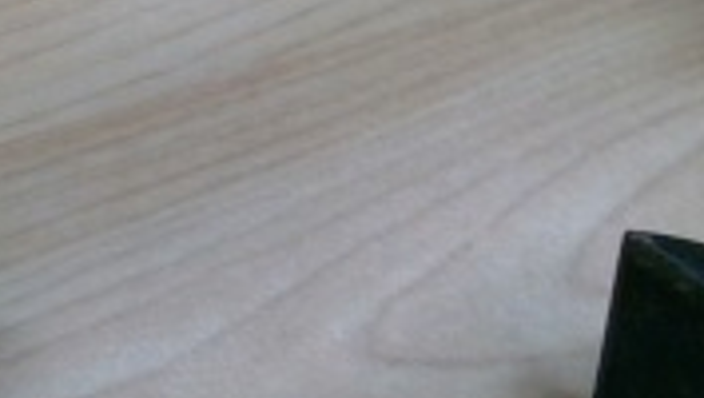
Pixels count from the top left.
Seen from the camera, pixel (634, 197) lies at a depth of 12.5 cm.
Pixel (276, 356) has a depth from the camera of 10.5 cm.
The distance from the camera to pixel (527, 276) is 11.6 cm.
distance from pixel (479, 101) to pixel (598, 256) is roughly 2.7 cm
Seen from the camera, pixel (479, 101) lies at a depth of 12.9 cm.
